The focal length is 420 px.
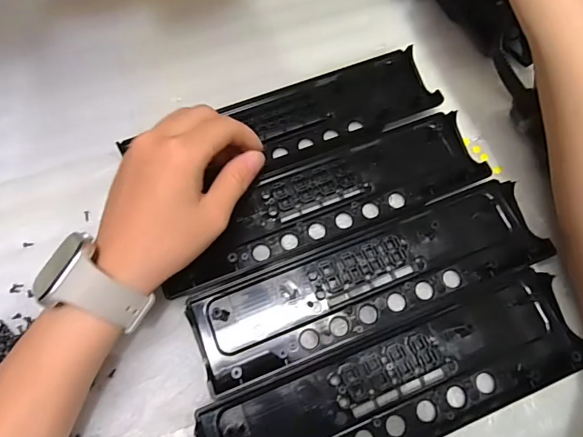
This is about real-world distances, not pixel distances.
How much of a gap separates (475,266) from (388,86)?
16.1 cm

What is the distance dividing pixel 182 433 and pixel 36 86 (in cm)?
29.0

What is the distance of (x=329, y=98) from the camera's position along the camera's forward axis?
0.35 metres

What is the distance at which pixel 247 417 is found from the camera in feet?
0.86

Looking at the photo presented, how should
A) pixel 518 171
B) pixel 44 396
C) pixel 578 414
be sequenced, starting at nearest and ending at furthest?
pixel 44 396 < pixel 578 414 < pixel 518 171

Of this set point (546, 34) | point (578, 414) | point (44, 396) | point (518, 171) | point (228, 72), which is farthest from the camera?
point (228, 72)

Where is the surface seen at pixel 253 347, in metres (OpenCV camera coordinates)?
(-0.025, 0.087, 0.281)

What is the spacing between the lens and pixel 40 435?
0.21 meters

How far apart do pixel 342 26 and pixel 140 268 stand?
11.22 inches

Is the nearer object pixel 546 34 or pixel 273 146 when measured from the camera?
pixel 546 34

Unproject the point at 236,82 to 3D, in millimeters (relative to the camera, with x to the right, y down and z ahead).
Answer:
(-47, -116, 359)

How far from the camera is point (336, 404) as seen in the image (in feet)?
0.87

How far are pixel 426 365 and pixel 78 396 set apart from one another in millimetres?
210

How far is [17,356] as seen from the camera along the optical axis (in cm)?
22.3

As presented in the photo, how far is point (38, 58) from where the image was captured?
35.1cm

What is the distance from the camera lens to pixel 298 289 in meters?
0.29

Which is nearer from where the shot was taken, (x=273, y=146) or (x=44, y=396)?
(x=44, y=396)

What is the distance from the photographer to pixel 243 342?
282 mm

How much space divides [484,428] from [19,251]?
33.6cm

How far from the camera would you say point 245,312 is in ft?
0.94

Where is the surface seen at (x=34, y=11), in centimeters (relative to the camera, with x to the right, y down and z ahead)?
(-22.6, -18.2, 36.9)

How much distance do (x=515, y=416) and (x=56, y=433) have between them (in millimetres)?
272

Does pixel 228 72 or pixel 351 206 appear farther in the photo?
pixel 228 72
